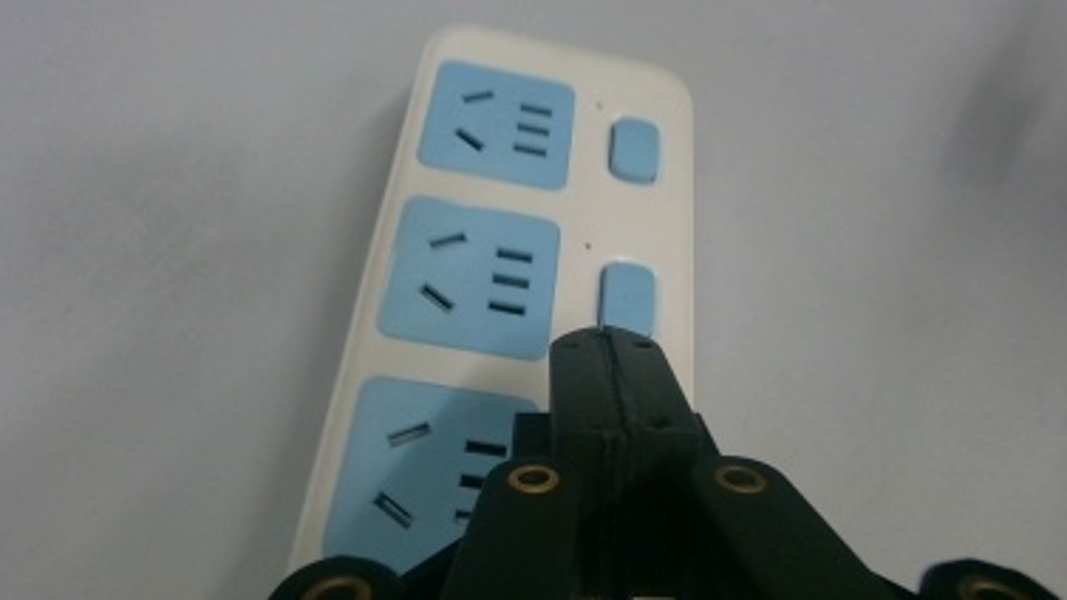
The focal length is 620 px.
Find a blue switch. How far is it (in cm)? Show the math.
Location: (629, 278)
Edge pixels: (601, 300), (655, 300)
Size in pixels = 655 - 601 = 54 px
Actual size ~ 1.2 cm
Depth = focal length * actual size / size in pixels = 620 * 1.2 / 54 = 13.8 cm
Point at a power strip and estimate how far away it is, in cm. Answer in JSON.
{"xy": [533, 236], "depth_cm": 13.3}
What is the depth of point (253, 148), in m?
0.165
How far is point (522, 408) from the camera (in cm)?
11.7
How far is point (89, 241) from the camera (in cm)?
14.7
